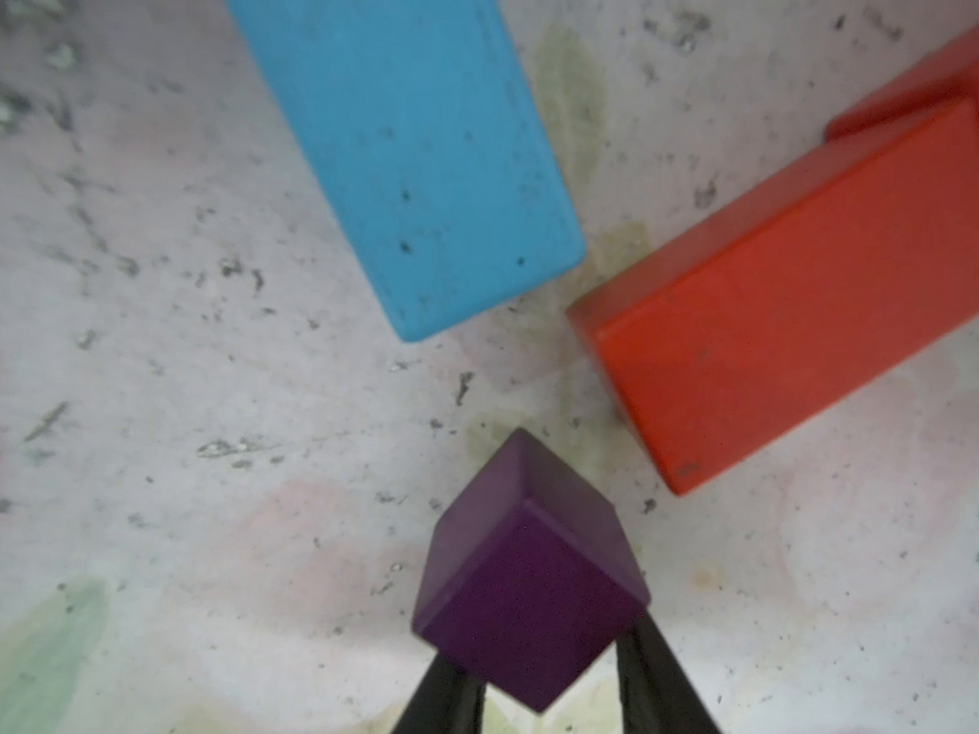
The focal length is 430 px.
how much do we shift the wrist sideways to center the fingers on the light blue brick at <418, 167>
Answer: 17 mm left
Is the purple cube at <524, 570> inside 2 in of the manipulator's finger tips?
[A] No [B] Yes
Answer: B
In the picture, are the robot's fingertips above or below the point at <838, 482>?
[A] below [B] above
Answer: A
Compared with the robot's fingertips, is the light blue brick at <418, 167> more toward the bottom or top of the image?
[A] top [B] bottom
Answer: A
